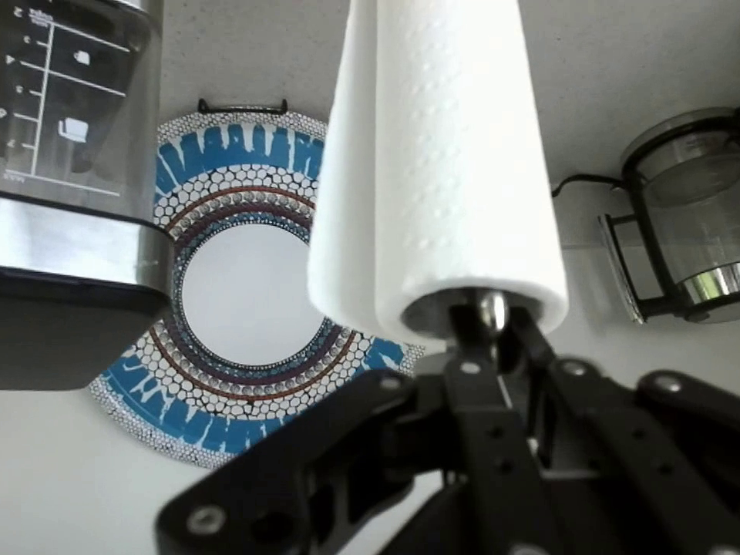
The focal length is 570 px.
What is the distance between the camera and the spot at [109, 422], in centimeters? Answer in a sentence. The distance between the camera and the spot at [109, 422] comes out to 68.0 cm.
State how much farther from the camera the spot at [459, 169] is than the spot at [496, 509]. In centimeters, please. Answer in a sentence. The spot at [459, 169] sits deeper in the scene than the spot at [496, 509], by 7.9 cm.
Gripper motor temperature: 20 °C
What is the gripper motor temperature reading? 20 °C
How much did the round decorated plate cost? The photo can't tell us that.
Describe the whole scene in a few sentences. A black gripper is at the bottom of the view, with a white paper towel roll just above it. Behind it is a round piece with blue, white and brown patterns around a plain white centre. A clear container with printed markings is on the left, and a glass vessel with a black and silver handle is on the right.
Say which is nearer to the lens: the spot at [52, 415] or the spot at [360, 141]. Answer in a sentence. Of the spot at [52, 415] and the spot at [360, 141], the lower depth value goes to the spot at [360, 141].
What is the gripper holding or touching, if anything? The gripper appears to be holding a roll of white paper towels by its lower end.
